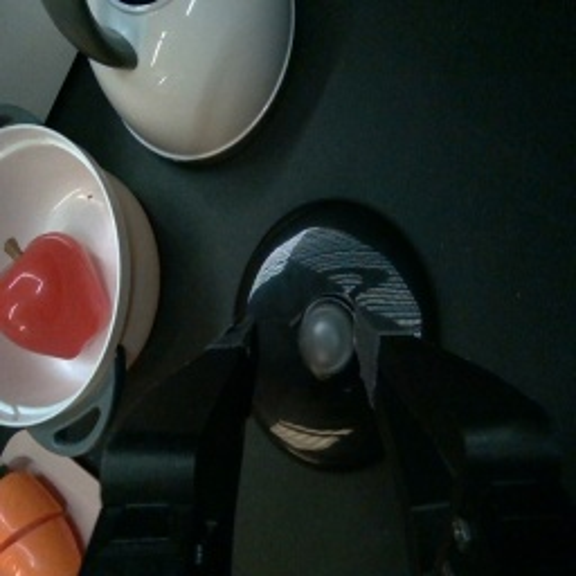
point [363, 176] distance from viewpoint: 20.3 cm
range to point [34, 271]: 18.9 cm
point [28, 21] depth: 20.0 cm
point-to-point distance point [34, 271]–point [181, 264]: 7.7 cm
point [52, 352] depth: 19.7 cm
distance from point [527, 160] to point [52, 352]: 27.3 cm
